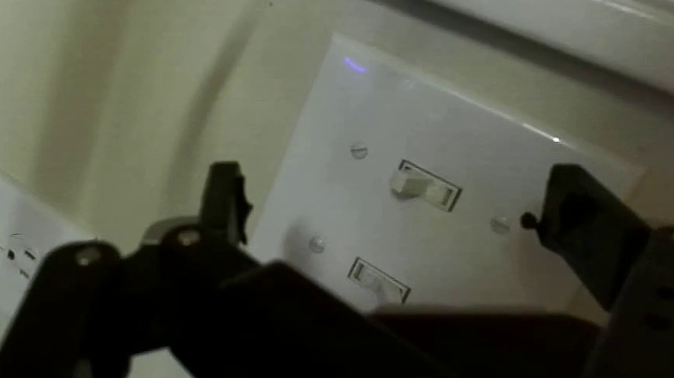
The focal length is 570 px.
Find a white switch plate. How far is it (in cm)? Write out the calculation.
Position in the image: (467, 263)
Opposite edges: (408, 286), (488, 106)
Size in pixels = √((488 − 408)² + (286 − 106)²) = 197 px
True size ≈ 7.8 cm
Depth = focal length × true size ÷ size in pixels = 570 × 7.8 ÷ 197 = 22.6 cm
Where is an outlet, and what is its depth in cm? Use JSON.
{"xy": [36, 229], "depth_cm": 32.4}
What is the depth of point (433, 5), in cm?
22.1
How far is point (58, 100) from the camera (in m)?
0.311
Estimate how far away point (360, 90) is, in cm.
23.3
